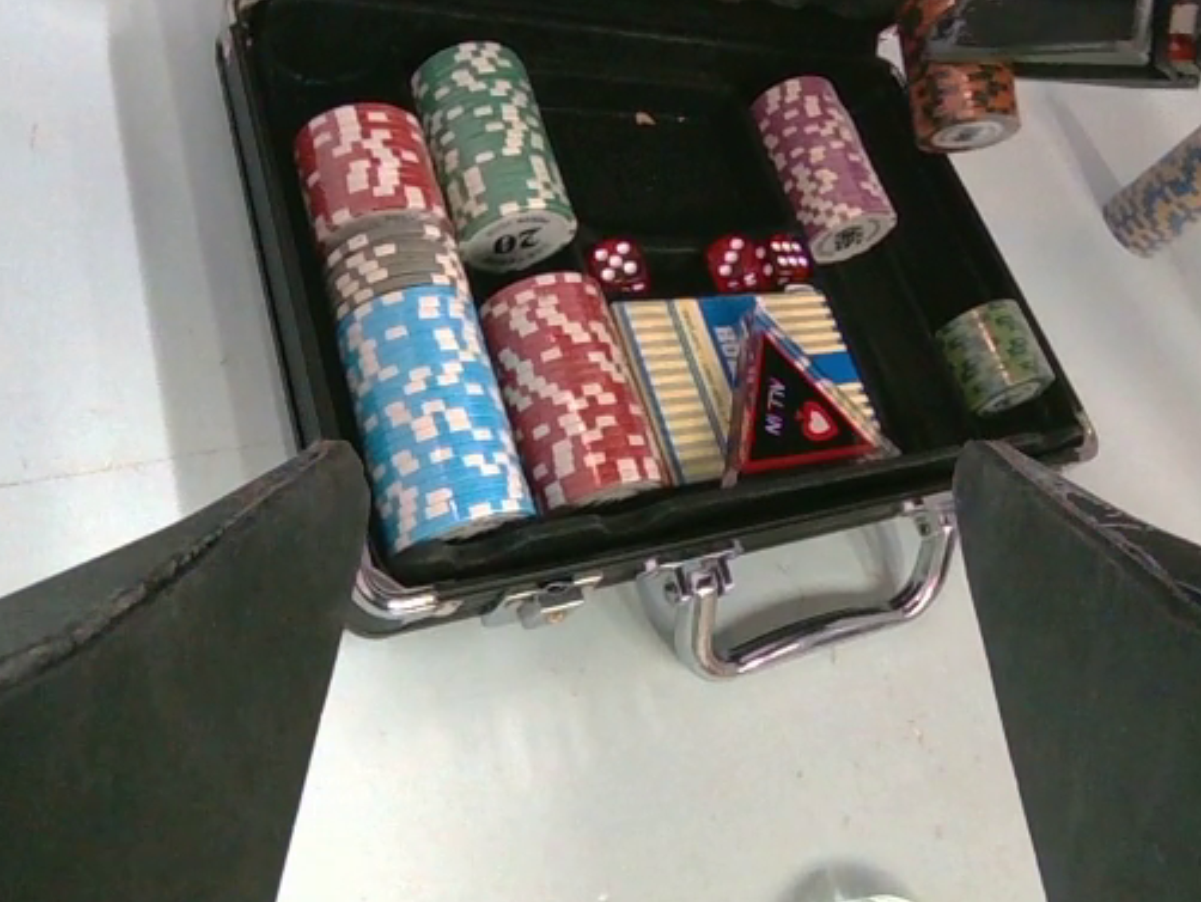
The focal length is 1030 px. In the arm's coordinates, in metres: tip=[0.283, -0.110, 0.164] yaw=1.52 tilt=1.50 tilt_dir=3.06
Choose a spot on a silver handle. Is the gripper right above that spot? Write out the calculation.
Silver handle: at (692, 580)
Where the gripper would land: (388, 726)
Error right in the image ≈ 0.074 m
Error up in the image ≈ 0.043 m
Image right, in the arm's axes = (cos(yaw), sin(yaw)) = (cos(1.52), sin(1.52)) = (0.051, 0.999)
Image up, in the arm's axes = (-sin(yaw), cos(yaw)) = (-0.999, 0.051)
Move = error right × image right + error up × image up = 0.074 × (0.051, 0.999) + 0.043 × (-0.999, 0.051) = (-0.039, 0.076) m
Goal = tip + move = (0.283, -0.110) + (-0.039, 0.076) = (0.244, -0.034) m
Length of the move = √((-0.039)² + 0.076²) = 0.085 m
Lined up (within 0.02 m)? 0.085 ≥ 0.02, so no
